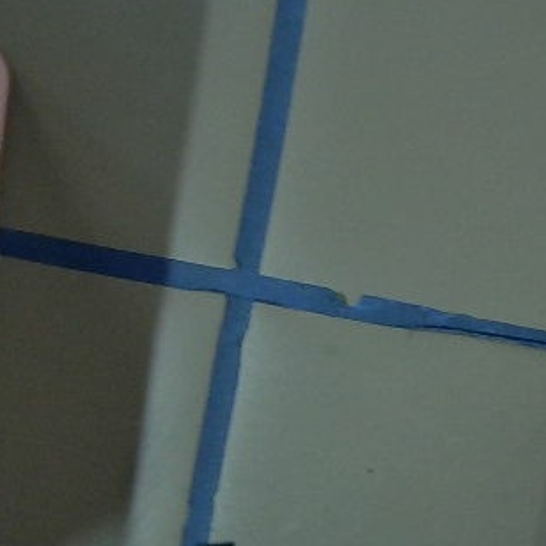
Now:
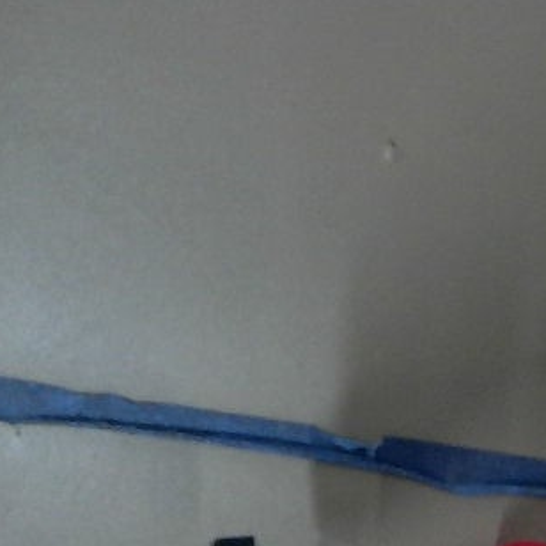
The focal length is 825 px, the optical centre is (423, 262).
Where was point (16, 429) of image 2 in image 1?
[411, 333]
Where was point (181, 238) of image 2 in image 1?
[514, 232]
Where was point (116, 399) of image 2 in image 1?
[468, 318]
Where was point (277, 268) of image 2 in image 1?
out of view
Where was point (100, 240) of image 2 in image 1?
[472, 232]
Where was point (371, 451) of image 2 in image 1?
out of view
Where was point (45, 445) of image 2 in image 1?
[425, 342]
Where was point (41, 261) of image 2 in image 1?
[440, 241]
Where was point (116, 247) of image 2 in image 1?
[480, 236]
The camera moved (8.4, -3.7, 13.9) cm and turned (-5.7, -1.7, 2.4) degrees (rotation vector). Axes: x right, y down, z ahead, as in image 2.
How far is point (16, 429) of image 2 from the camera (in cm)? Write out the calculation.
Same point in image 1: (411, 333)
Lens distortion: small
With the camera's turn undone = (411, 333) rotated by (5.7, 1.7, -2.4) degrees = (437, 251)
Shift in x = 437 - 16 = 421 px
Pixels from centre = 437 - 423 = 14 px
Depth = (focal length * move right - pixels from centre * move ahead) / shift = (825 * 8.4 - 14 * 13.9) / 421 = (6930 - 194.6) / 421 = 6735.4 / 421 = 16.0 cm
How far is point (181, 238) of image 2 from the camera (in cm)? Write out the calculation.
Same point in image 1: (514, 232)
Lens distortion: small
With the camera's turn undone = (514, 232) rotated by (5.7, 1.7, -2.4) degrees = (537, 145)
Shift in x = 537 - 181 = 356 px
Pixels from centre = 537 - 423 = 114 px
Depth = (focal length * move right - pixels from centre * move ahead) / shift = (825 * 8.4 - 114 * 13.9) / 356 = (6930 - 1584.6) / 356 = 5345.4 / 356 = 15.0 cm
